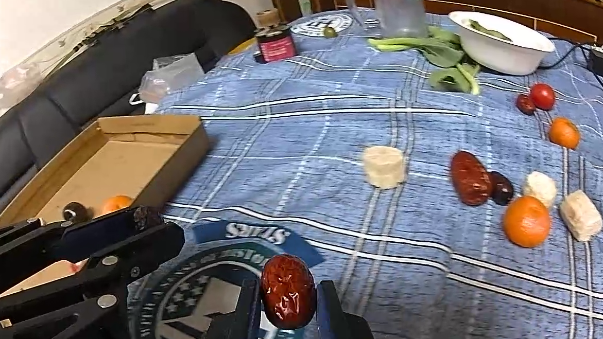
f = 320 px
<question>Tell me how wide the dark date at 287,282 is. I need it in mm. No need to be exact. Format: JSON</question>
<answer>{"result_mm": 20}</answer>
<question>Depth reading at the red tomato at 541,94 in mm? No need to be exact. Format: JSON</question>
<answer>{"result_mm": 237}</answer>
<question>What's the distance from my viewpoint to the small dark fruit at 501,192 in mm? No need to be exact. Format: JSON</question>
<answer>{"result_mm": 182}</answer>
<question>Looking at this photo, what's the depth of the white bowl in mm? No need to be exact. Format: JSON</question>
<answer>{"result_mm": 266}</answer>
